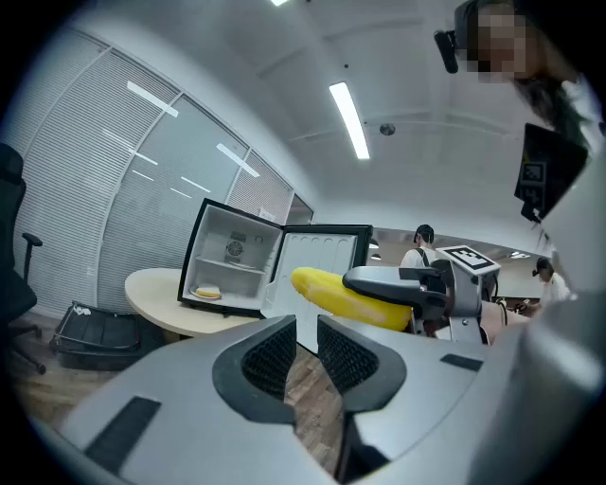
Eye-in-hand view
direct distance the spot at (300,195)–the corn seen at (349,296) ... 2.84 meters
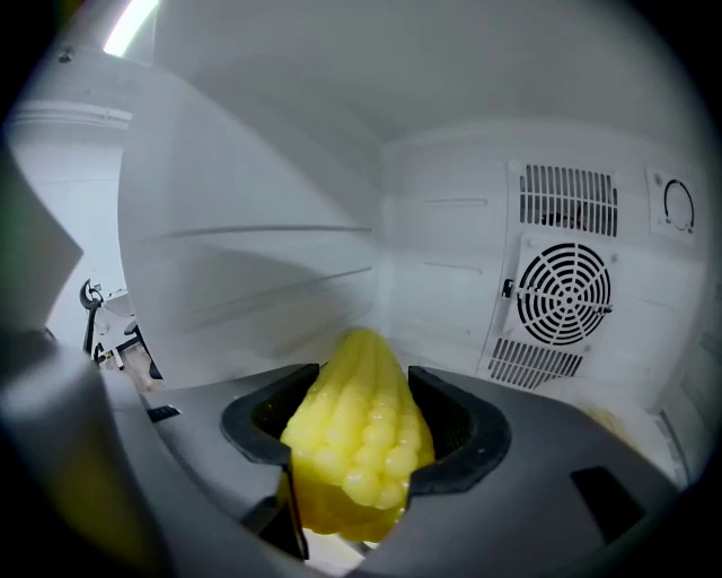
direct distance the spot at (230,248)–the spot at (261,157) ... 0.05 meters
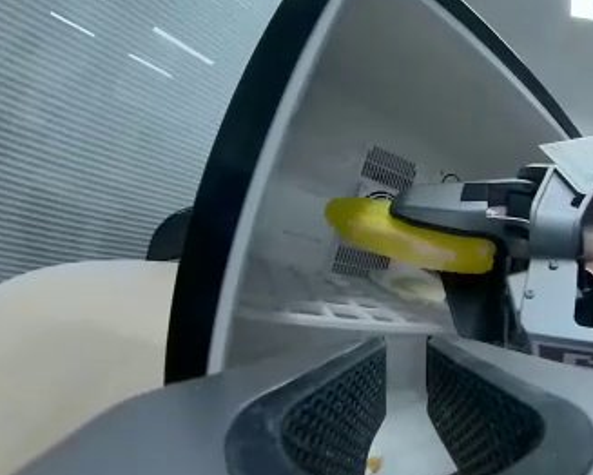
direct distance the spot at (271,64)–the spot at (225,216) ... 0.08 meters
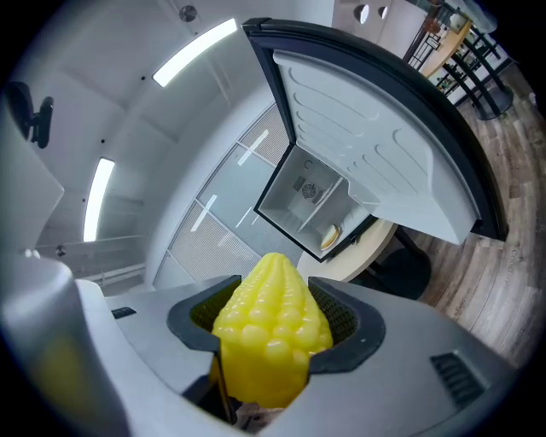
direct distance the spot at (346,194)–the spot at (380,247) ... 0.35 meters
